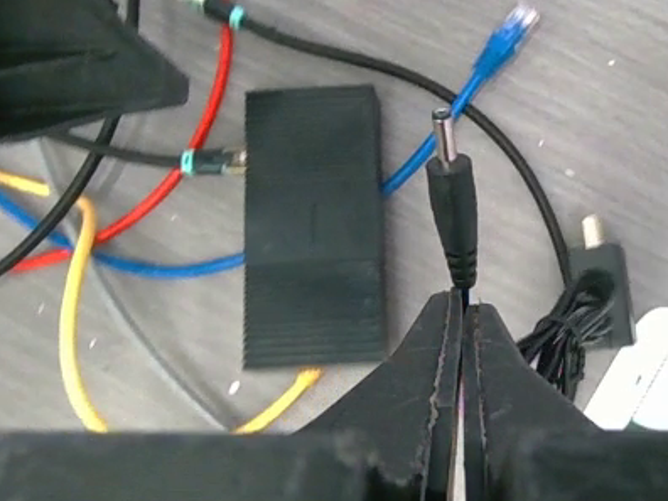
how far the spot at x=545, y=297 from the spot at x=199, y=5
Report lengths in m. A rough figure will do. Around 0.24 meters.
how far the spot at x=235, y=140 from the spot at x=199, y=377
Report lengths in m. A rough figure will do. Around 0.13 meters.
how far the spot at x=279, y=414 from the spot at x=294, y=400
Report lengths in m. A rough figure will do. Around 0.01 meters.
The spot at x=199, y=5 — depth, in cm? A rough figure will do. I'd estimate 41 centimeters.
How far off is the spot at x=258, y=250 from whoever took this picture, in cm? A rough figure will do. Roughly 36 centimeters from the viewpoint.
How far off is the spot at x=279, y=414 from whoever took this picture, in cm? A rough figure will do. I'd estimate 38 centimeters.
